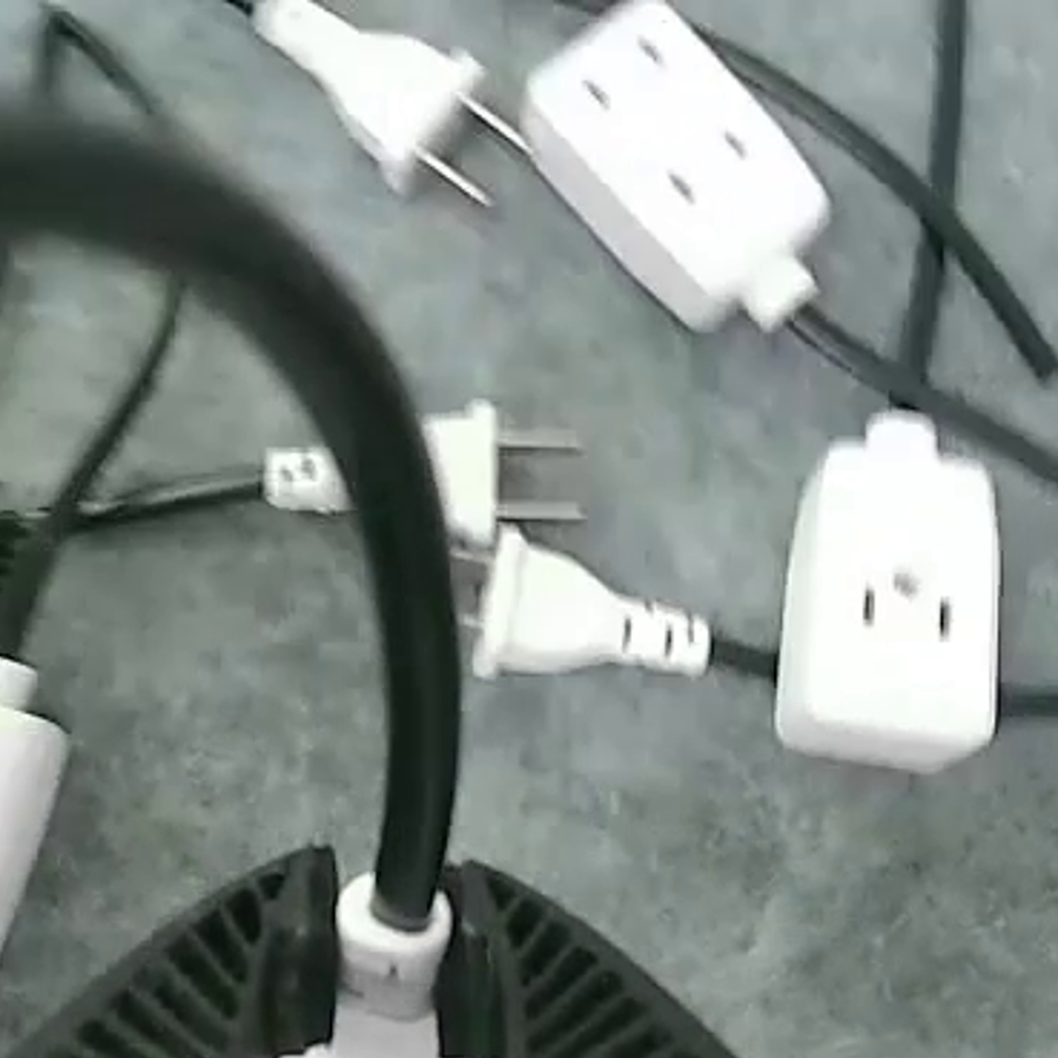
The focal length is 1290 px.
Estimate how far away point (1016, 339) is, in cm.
23.3
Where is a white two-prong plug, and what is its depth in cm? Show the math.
Pixel: (402, 98)
Endpoints: (344, 128), (435, 50)
Size in the image = √((435 - 344)² + (128 - 50)²) = 120 px
Real size ≈ 2.1 cm
Distance = focal length · real size / size in the image = 1290 · 2.1 / 120 = 22.6 cm
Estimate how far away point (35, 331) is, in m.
0.23
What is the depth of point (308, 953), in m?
0.11
